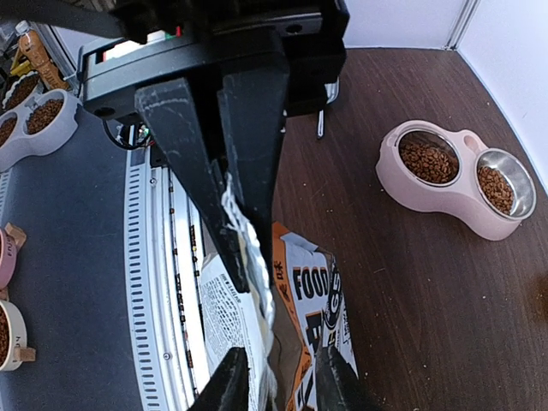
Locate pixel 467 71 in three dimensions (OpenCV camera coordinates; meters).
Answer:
(0.498, -0.346, 0.594)

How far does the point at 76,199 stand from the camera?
1.439ft

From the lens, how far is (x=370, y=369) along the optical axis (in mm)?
339

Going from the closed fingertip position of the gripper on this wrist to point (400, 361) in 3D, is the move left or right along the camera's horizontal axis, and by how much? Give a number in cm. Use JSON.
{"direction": "right", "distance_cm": 16.9}

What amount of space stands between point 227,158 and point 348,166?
0.40 m

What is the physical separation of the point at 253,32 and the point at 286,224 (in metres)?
0.36

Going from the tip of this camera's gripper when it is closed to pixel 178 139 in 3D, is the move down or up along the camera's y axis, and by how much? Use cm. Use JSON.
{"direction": "up", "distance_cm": 7.4}

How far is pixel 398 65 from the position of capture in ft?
1.91

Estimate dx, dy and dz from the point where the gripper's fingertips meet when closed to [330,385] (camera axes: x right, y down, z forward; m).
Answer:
(0.014, -0.002, -0.020)

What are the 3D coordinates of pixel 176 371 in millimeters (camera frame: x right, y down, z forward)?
(-138, 229, 336)

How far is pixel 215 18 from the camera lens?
7.8 cm

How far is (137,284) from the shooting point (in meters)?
0.38

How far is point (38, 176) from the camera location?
45.9 cm

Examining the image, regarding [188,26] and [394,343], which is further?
[394,343]

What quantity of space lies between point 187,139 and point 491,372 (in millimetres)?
524

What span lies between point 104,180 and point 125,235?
122 millimetres

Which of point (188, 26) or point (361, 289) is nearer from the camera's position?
point (188, 26)

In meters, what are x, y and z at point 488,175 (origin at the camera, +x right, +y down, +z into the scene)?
(0.375, -0.049, 0.423)

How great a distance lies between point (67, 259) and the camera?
393 millimetres

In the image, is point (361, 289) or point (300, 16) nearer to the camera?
point (300, 16)

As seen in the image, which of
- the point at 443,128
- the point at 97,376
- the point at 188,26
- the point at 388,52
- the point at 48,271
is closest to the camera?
the point at 188,26

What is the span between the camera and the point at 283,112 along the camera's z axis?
85 mm

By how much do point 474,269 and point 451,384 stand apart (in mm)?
189

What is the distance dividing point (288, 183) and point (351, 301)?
202 millimetres

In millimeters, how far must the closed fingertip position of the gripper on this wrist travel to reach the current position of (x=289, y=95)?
109

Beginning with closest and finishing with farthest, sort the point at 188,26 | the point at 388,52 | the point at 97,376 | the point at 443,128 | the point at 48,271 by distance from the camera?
the point at 188,26, the point at 97,376, the point at 48,271, the point at 443,128, the point at 388,52

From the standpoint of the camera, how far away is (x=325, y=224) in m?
0.43
